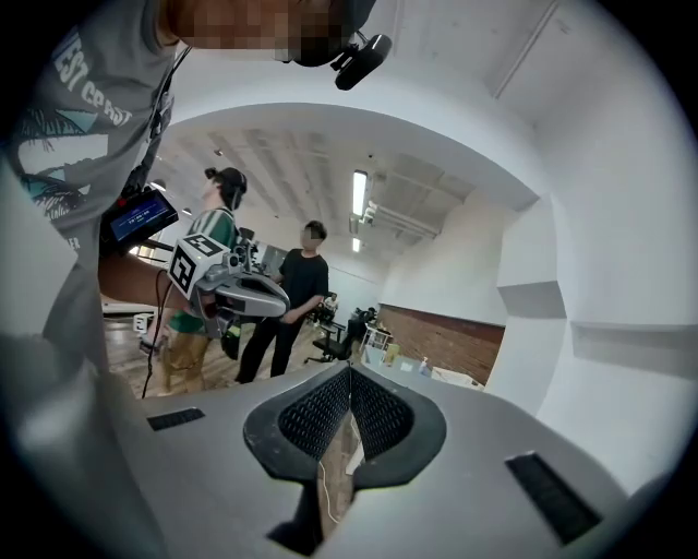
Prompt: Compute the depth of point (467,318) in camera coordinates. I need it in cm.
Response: 128.0 cm

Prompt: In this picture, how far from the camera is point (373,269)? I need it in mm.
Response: 5666 mm

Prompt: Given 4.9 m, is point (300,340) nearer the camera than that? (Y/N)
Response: Y

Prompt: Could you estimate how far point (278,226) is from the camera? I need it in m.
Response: 5.215 m

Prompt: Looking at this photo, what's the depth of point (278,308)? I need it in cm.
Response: 22.2 cm

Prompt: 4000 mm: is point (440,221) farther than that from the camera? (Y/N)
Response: N

